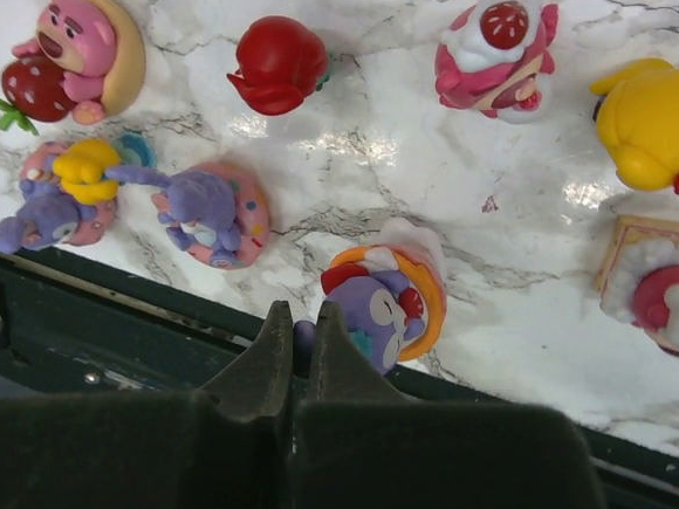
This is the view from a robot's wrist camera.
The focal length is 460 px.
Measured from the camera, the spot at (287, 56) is 6.6 in away.
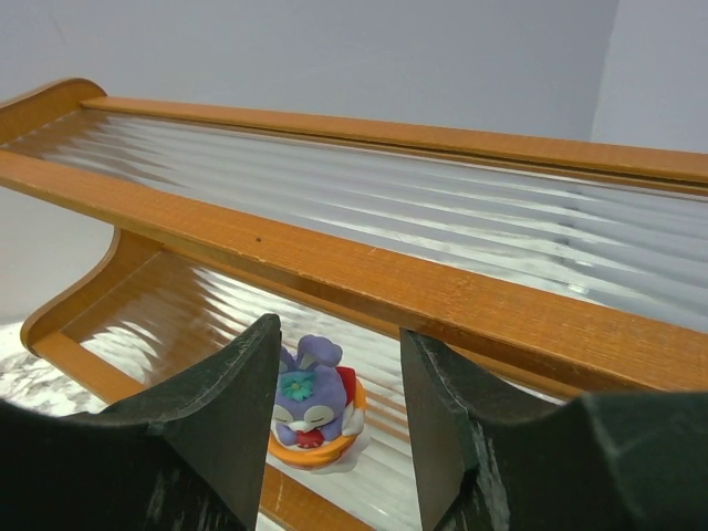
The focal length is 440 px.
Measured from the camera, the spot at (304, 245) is 5.5 in away.
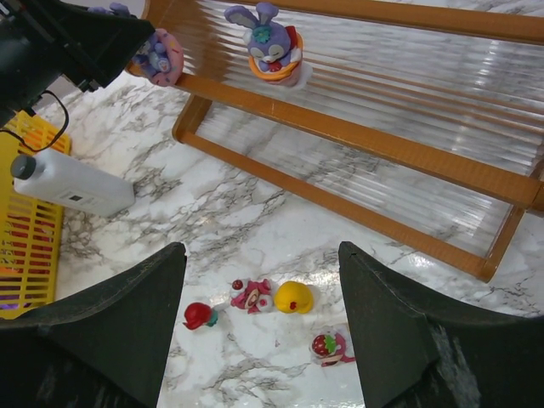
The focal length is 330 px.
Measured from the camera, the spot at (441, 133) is 16.3 in away.
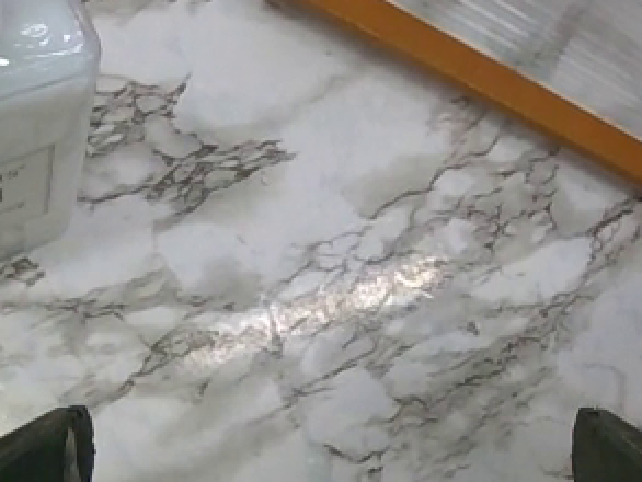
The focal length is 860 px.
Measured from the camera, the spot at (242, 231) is 15.2 in away.
